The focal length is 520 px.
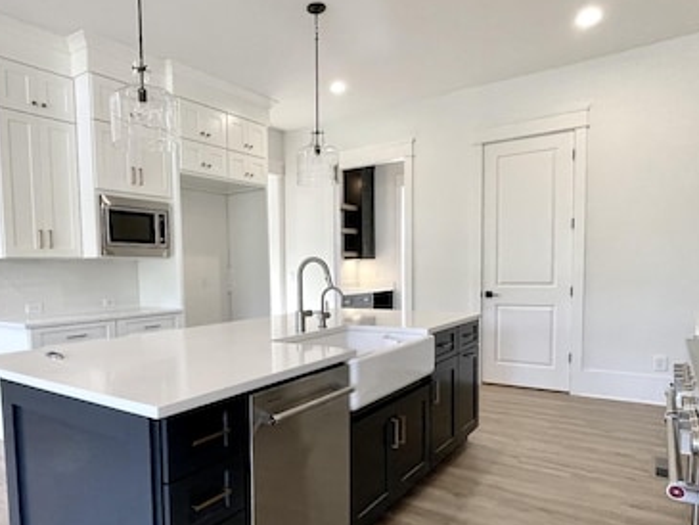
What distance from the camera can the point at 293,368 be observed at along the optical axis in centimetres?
158

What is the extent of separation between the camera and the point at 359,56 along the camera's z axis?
4.37 m

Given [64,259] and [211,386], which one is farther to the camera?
[64,259]

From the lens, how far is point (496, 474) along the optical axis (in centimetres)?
294

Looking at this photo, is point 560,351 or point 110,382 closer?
point 110,382

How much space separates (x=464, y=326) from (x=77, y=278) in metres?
3.08

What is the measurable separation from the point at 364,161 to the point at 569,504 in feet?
13.4

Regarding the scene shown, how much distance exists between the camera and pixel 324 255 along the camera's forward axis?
6.17 meters

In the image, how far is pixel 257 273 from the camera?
17.8 feet

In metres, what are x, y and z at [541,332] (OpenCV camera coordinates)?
(1.68, 0.66, 4.90)

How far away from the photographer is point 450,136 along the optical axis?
211 inches

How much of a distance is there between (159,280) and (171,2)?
2.16 meters

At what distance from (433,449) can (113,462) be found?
1858mm

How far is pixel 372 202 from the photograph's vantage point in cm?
725

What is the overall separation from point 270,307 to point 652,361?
11.6ft

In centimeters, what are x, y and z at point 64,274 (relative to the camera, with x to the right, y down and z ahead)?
(-233, 10, 394)

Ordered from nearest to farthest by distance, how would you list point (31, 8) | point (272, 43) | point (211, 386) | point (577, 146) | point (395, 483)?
point (211, 386)
point (395, 483)
point (31, 8)
point (272, 43)
point (577, 146)

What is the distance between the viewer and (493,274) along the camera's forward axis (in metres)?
5.11

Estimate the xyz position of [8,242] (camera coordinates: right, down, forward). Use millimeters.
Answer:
(-2337, -136, 3293)

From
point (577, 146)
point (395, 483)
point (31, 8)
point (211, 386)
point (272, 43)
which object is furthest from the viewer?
point (577, 146)

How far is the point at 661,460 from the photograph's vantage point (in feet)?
5.61

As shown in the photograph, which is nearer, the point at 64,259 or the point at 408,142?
the point at 64,259

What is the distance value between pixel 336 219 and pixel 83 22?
129 inches
